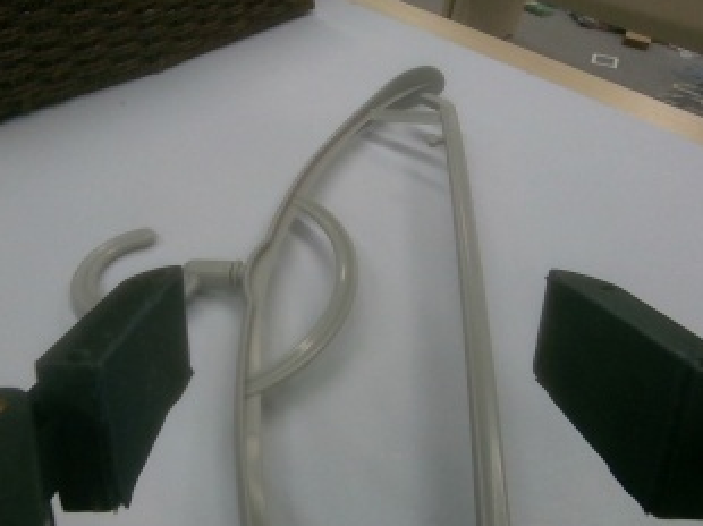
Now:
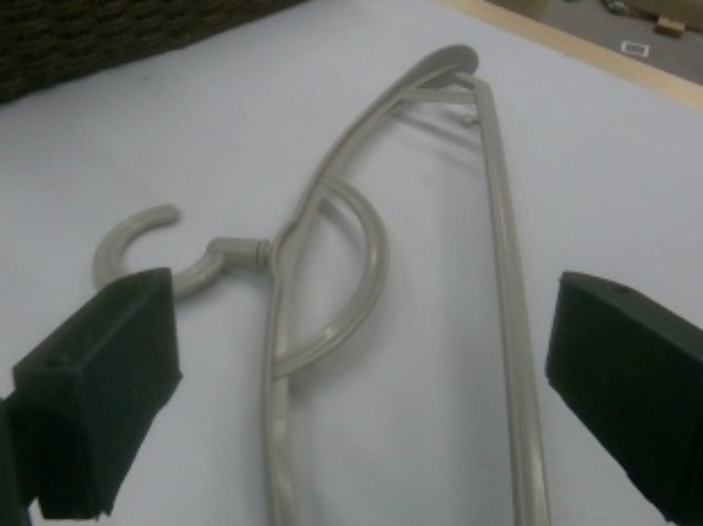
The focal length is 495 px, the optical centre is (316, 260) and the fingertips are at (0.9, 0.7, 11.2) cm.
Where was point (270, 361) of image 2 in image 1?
[244, 379]
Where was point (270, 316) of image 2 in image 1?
[244, 335]
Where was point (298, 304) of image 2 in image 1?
[271, 323]
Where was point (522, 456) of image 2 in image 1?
[483, 463]
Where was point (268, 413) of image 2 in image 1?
[242, 431]
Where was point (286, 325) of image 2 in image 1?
[259, 343]
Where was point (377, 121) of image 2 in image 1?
[348, 141]
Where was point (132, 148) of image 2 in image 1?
[109, 173]
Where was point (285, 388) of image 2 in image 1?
[258, 405]
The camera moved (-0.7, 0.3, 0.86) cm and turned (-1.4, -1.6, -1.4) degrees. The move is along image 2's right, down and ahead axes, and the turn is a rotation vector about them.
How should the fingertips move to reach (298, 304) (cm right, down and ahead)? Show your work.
Same point in image 1: (271, 323)
Lens distortion: small
Without the rotation = (271, 323) rotated by (1.4, 1.6, 1.4) degrees = (284, 310)
Disparity in x = 284 - 298 = -14 px
Pixels from centre = 284 - 316 = -32 px
Depth = (focal length * move right - pixels from centre * move ahead) / disparity = (495 * (-0.7) - (-32) * 0.86) / (-14) = (-346.5 - (-27.52)) / (-14) = -318.98 / (-14) = 22.8 cm
Right of the camera = (x - centre x) * depth / focal length = (298 - 316) * 22.8 / 495 = -0.8 cm
Down from the camera = (y - centre y) * depth / focal length = (304 - 260) * 22.8 / 495 = 2.0 cm
Offset = (right, down, depth) - fingertips = (-0.8, 2.0, 22.8) - (0.9, 0.7, 11.2) = (-1.7, 1.3, 11.6) cm
Between the fingers? no
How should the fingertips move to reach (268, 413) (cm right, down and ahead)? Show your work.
Same point in image 1: (242, 431)
Lens distortion: small, but the shift is too small to rely on once the turn is undone
Depth ~ 17.9 cm
Right of the camera = (x - centre x) * depth / focal length = (268 - 316) * 17.9 / 495 = -1.7 cm
Down from the camera = (y - centre y) * depth / focal length = (413 - 260) * 17.9 / 495 = 5.5 cm
Offset = (right, down, depth) - fingertips = (-1.7, 5.5, 17.9) - (0.9, 0.7, 11.2) = (-2.6, 4.8, 6.7) cm
Between the fingers? no
